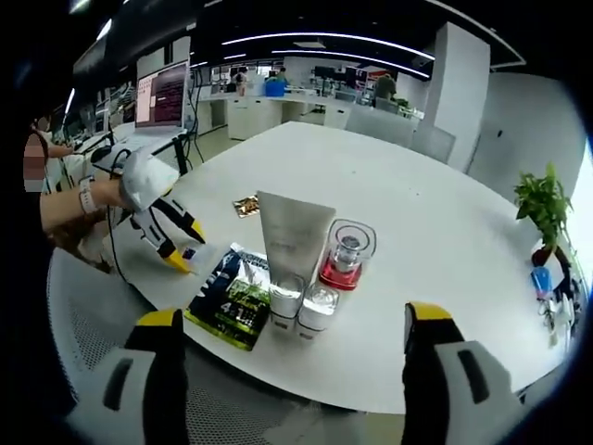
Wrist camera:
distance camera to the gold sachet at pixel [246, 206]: 42.9 centimeters.
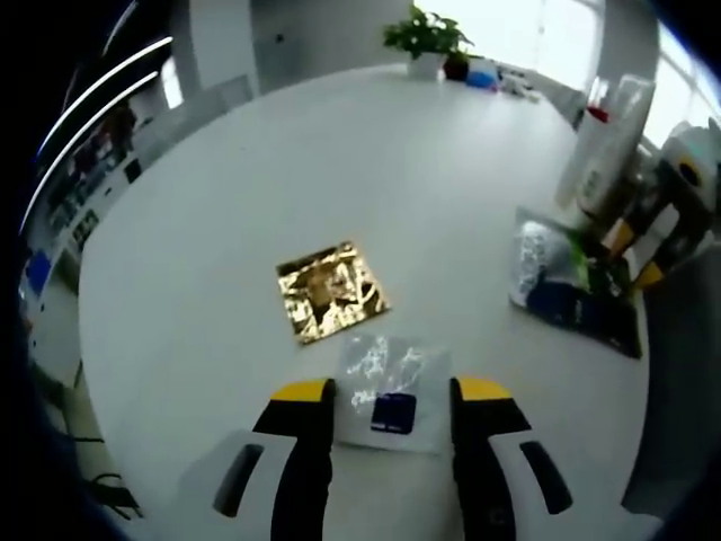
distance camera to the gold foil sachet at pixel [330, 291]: 15.6 centimeters.
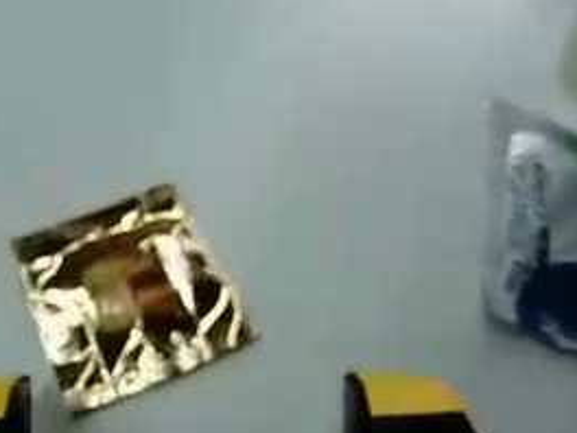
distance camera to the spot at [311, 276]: 15.2 centimeters.
